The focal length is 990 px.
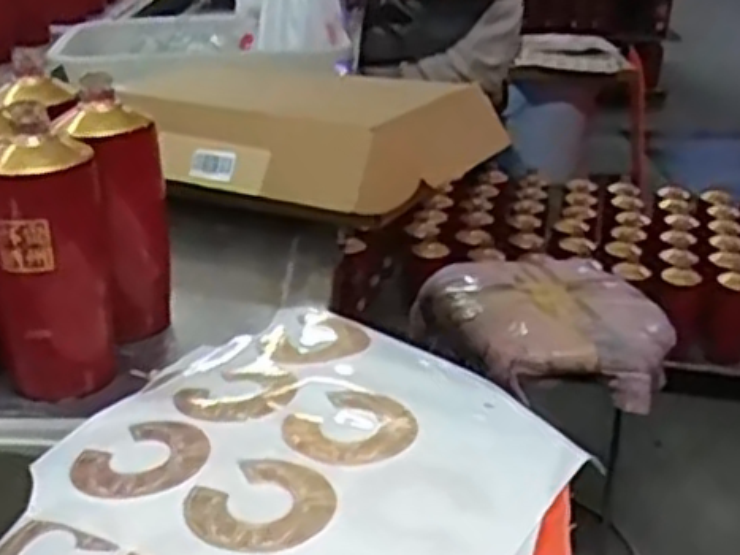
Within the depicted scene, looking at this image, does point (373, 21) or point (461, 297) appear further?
point (373, 21)

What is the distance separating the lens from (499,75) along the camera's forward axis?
7.773ft

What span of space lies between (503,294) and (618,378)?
0.201 m

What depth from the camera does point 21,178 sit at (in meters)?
0.635

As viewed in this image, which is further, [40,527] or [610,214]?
[610,214]

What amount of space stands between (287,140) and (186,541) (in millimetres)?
490

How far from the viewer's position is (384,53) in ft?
7.569

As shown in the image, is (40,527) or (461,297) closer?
(40,527)

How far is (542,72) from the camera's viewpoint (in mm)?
2867

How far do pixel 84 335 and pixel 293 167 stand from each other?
30.5cm

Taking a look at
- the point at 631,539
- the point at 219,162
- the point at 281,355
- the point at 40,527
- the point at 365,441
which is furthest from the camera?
the point at 631,539

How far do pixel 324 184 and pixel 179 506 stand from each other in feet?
1.390

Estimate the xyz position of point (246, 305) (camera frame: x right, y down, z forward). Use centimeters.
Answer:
(-11.8, 2.6, 94.1)

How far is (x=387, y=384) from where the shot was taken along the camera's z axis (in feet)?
2.269

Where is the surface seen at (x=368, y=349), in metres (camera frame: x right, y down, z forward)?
(-0.001, 0.054, 0.737)

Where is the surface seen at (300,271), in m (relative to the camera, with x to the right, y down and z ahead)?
(-0.063, -0.005, 0.888)

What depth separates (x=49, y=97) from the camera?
803 millimetres

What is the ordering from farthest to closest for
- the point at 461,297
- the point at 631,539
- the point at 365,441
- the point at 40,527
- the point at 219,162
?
the point at 631,539 > the point at 461,297 > the point at 219,162 > the point at 365,441 > the point at 40,527

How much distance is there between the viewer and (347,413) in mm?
643

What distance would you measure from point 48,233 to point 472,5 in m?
1.748

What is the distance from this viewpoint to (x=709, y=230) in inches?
82.55

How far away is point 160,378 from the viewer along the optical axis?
715 millimetres

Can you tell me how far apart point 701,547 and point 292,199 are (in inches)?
35.26
